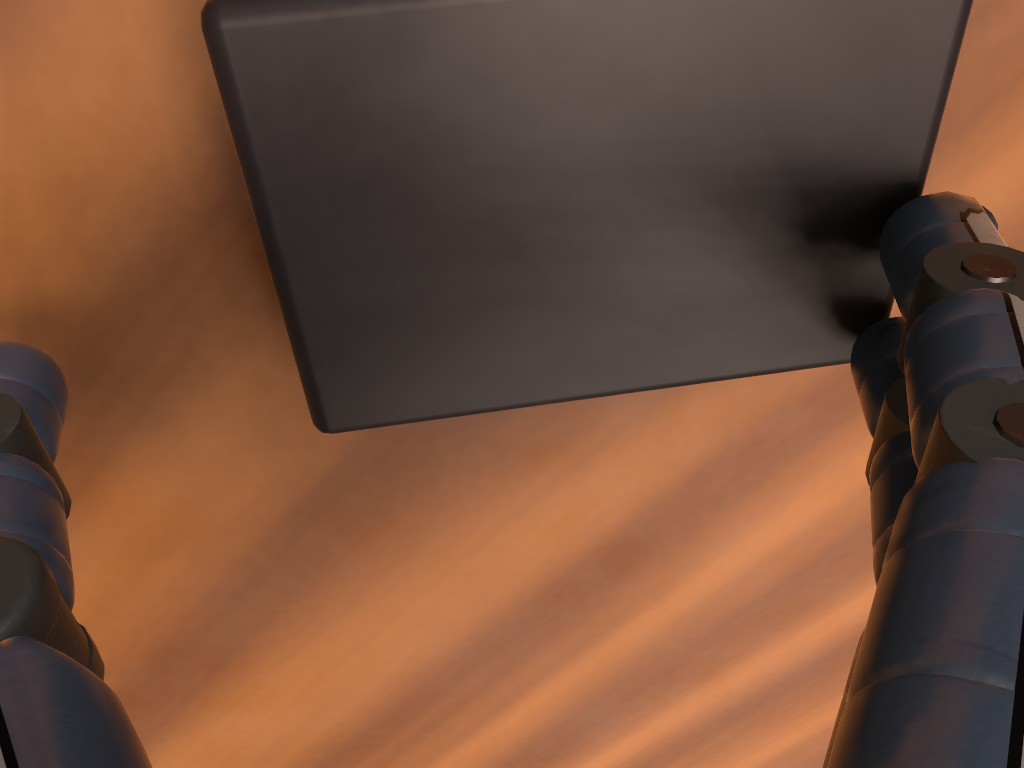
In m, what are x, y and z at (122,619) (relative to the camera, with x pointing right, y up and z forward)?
(-0.083, -0.050, 0.177)

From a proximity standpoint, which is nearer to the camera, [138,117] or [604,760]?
[138,117]

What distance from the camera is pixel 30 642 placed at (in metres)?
0.072

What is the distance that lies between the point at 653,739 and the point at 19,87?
0.219 m

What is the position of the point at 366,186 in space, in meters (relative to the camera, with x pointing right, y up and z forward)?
(-0.018, 0.025, 0.104)

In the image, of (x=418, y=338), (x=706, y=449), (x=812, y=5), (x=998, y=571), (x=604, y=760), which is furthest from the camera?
(x=604, y=760)

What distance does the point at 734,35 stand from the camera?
0.099m

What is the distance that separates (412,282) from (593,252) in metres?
0.025

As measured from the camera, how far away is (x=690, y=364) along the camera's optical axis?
0.424 feet

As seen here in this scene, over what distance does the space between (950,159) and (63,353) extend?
14.8 centimetres

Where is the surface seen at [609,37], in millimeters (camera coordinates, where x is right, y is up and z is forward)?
(11, 40, 97)

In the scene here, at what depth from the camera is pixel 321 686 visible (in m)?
0.202

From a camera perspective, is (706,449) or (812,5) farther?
(706,449)

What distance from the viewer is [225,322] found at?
5.37 inches

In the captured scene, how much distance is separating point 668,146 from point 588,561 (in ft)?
0.349

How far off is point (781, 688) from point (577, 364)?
0.152m

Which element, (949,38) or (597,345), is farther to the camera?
(597,345)

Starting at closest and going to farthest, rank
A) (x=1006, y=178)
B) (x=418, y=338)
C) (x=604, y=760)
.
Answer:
(x=418, y=338), (x=1006, y=178), (x=604, y=760)

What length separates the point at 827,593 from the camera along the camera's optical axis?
0.678 feet

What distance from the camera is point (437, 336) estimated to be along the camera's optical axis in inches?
4.71

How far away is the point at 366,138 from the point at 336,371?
0.035 metres

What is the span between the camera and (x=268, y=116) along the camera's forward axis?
0.097m

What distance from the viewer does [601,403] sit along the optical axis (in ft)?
0.519
